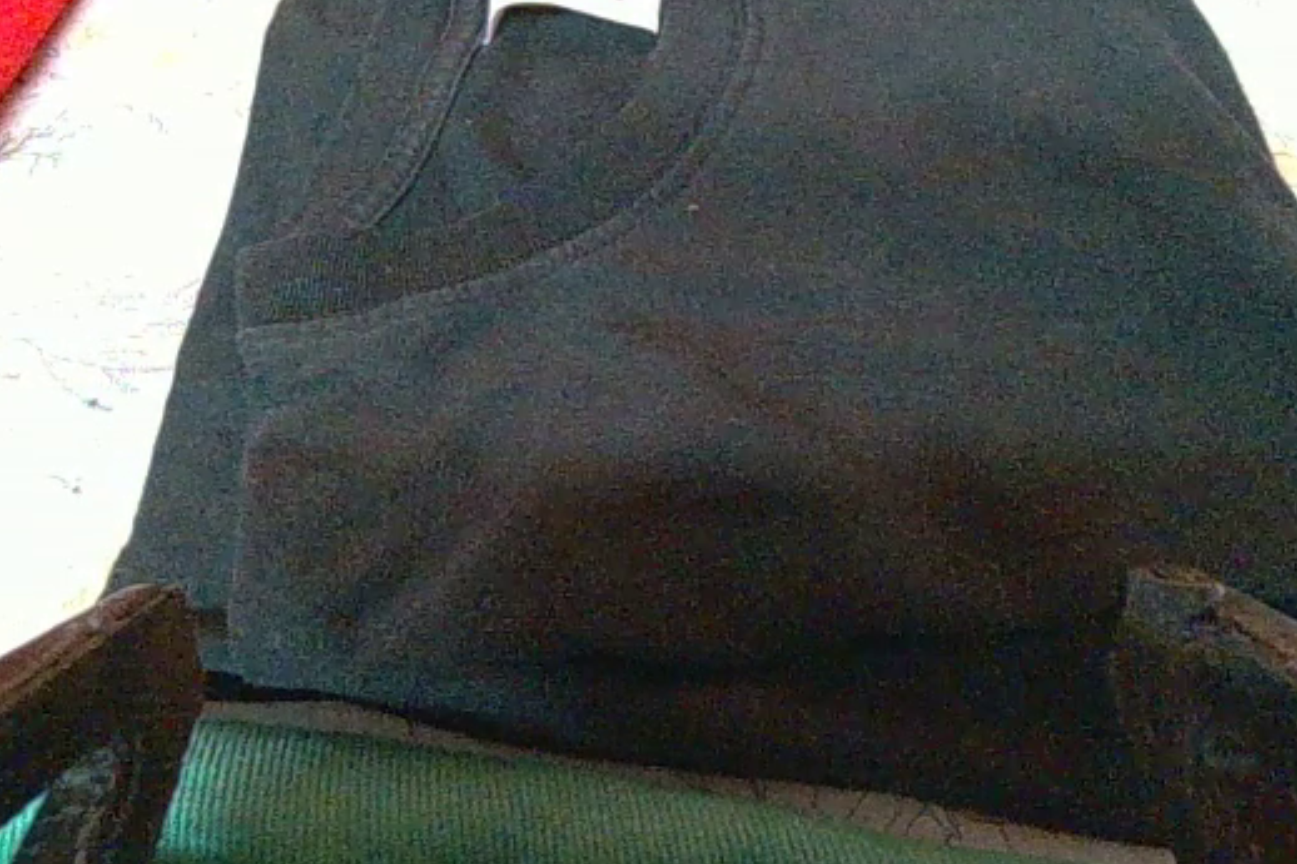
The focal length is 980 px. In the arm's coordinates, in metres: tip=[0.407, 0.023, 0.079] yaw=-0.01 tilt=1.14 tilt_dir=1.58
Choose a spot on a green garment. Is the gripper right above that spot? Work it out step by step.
Green garment: pixel (534, 827)
Going straight down, the gripper lands at: (682, 772)
Error right in the image ≈ -0.020 m
Error up in the image ≈ -0.009 m
Image right, in the arm's axes = (cos(yaw), sin(yaw)) = (cos(-0.01), sin(-0.01)) = (1.000, -0.010)
Image up, in the arm's axes = (-sin(yaw), cos(yaw)) = (0.010, 1.000)
Move = error right · image right + error up · image up = -0.020 · (1.000, -0.010) + (-0.009) · (0.010, 1.000) = (-0.020, -0.009) m
Target = tip + move = (0.407, 0.023) + (-0.020, -0.009) = (0.387, 0.014) m
Distance to move = √((-0.020)² + (-0.009)²) = 0.022 m
Lined up (within 0.02 m)? 0.022 ≥ 0.02, so no
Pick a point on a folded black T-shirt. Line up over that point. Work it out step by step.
Folded black T-shirt: pixel (784, 239)
Going straight down, the gripper lands at: (682, 772)
Error right in the image ≈ 0.025 m
Error up in the image ≈ 0.097 m
Image right, in the arm's axes = (cos(yaw), sin(yaw)) = (cos(-0.01), sin(-0.01)) = (1.000, -0.010)
Image up, in the arm's axes = (-sin(yaw), cos(yaw)) = (0.010, 1.000)
Move = error right · image right + error up · image up = 0.025 · (1.000, -0.010) + 0.097 · (0.010, 1.000) = (0.026, 0.097) m
Target = tip + move = (0.407, 0.023) + (0.026, 0.097) = (0.433, 0.120) m
Distance to move = √(0.026² + 0.097²) = 0.100 m
Lined up before the move (within 0.02 m)? 0.100 ≥ 0.02, so no
